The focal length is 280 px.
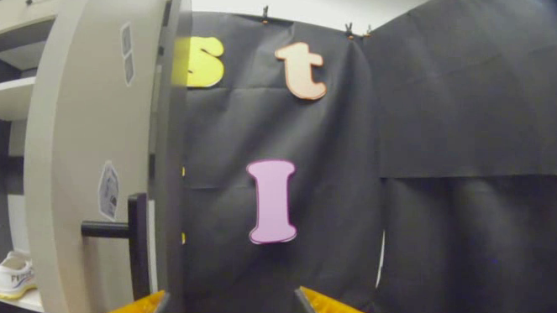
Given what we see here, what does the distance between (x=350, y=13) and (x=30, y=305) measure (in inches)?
54.01

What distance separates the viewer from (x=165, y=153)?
27.7cm

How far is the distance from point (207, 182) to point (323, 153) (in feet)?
1.202

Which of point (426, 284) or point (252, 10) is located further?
point (252, 10)

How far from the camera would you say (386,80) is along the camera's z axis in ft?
2.683

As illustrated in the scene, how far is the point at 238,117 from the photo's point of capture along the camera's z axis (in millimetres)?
787

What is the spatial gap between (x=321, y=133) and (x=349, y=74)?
10.92 inches

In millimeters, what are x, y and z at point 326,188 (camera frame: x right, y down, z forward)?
(151, 108, 824)

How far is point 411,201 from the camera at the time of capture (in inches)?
30.06

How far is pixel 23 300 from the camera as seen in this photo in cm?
20.5

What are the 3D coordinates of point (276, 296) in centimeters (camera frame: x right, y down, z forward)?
(1.4, 50.3, 75.4)

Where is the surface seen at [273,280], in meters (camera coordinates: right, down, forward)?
(-0.001, 0.435, 0.756)

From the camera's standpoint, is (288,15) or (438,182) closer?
(438,182)

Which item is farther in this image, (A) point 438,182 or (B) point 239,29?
(B) point 239,29

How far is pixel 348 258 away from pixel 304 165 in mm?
384

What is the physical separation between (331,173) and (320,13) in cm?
69.3

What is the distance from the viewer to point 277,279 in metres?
0.760

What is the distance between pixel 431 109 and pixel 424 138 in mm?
96

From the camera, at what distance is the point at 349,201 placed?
0.835m

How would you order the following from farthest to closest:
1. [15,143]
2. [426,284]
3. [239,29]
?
1. [239,29]
2. [426,284]
3. [15,143]

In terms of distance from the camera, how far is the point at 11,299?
190 mm

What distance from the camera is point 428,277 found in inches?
26.17

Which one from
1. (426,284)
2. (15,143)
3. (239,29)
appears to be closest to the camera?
(15,143)
